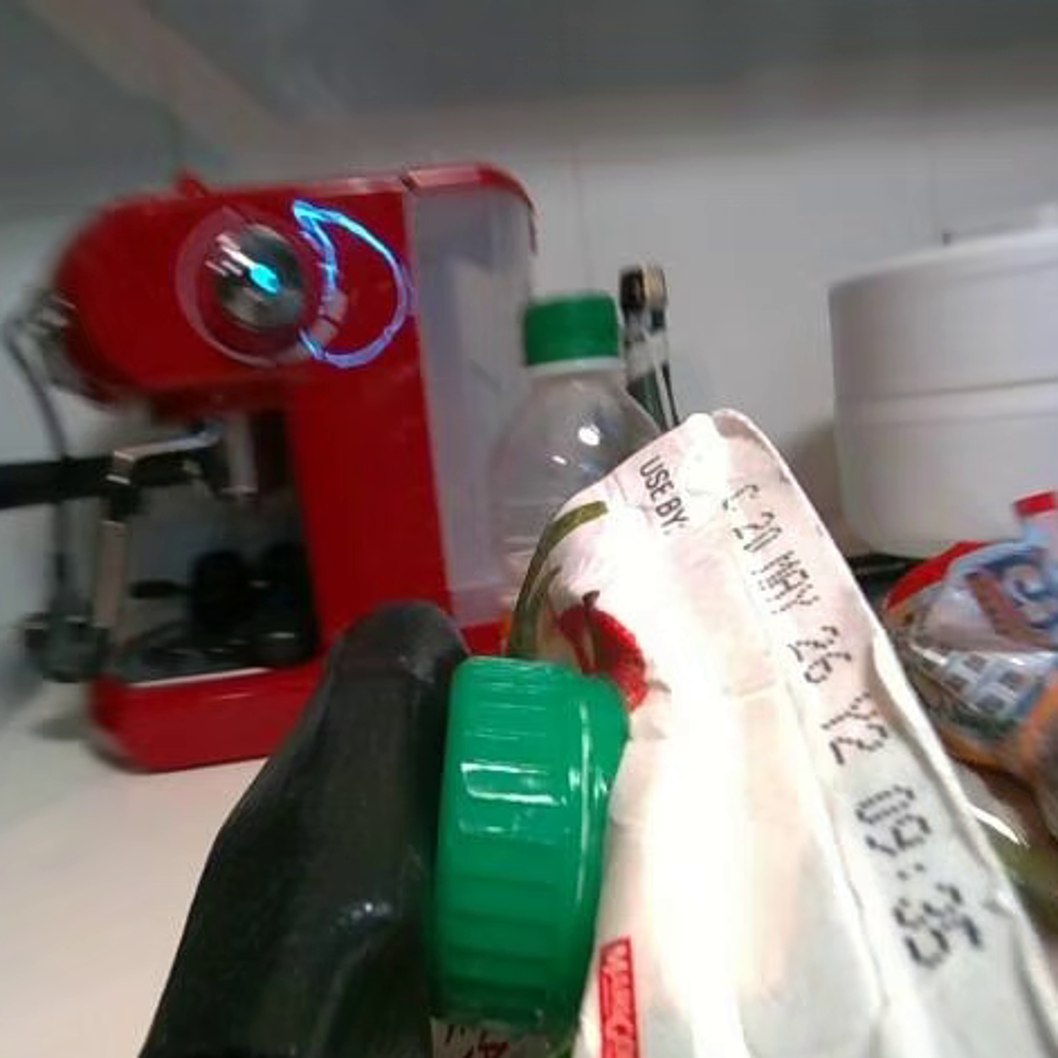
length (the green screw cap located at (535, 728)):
26 millimeters.
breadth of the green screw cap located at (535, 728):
11 millimeters.
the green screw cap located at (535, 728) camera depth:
67 millimeters.
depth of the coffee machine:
415 millimeters.
